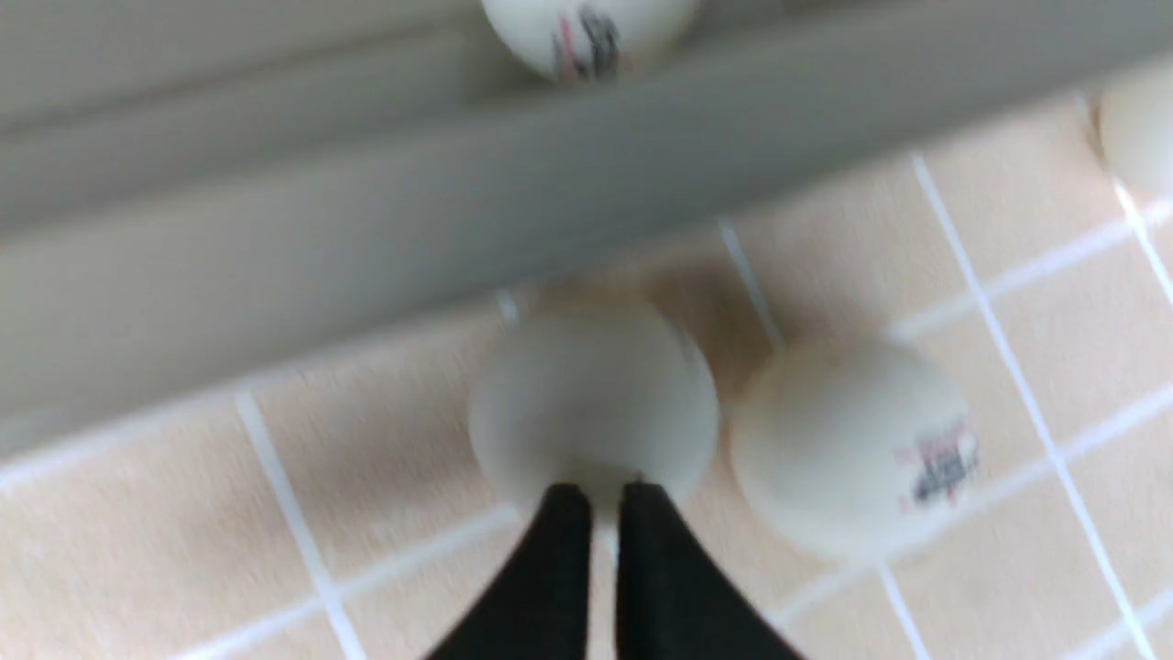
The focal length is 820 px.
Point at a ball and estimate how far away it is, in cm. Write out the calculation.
Location: (853, 450)
Opposite edges: (730, 451), (976, 451)
Size in the image = 976 − 730 = 246 px
Actual size ≈ 3.9 cm
Depth = focal length × actual size / size in the image = 820 × 3.9 / 246 = 13.0 cm
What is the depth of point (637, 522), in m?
0.102
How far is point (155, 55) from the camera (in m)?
0.144
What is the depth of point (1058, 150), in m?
0.191
